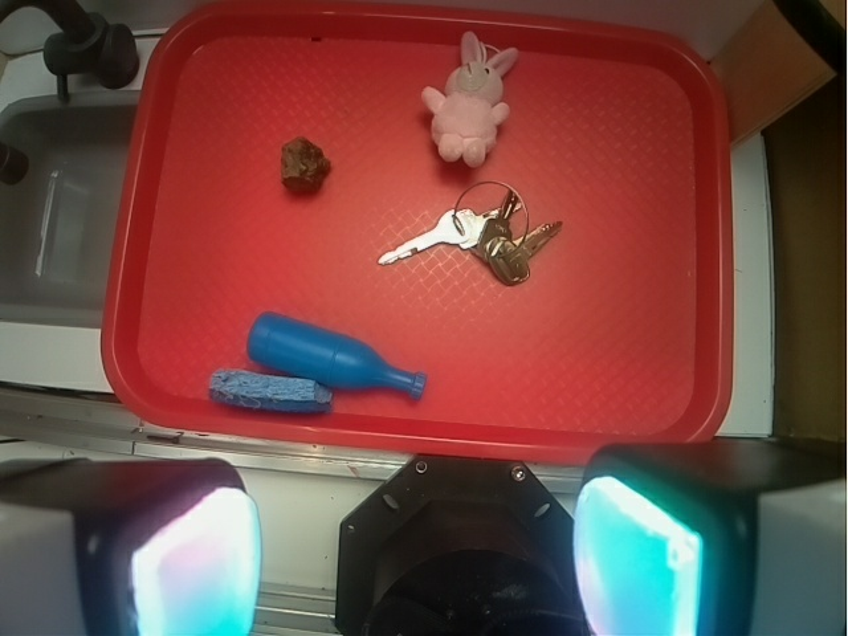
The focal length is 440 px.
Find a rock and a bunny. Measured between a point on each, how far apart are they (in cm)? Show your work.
Rock: at (305, 164), depth ≈ 27.5 cm
Bunny: at (468, 110), depth ≈ 27.7 cm
Gap in the image plane ≈ 11.0 cm
Depth gap = 27.7 − 27.5 = 0.2 cm
Total distance = √(gap in the image plane² + depth gap²) = √(11.0² + 0.2²) = 11.0 cm
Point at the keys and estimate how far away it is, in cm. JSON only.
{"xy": [489, 236], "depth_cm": 29.4}
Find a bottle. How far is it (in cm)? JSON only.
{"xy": [331, 357], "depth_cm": 26.8}
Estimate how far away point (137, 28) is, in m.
0.330
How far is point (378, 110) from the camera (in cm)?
31.0
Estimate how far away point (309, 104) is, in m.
0.313
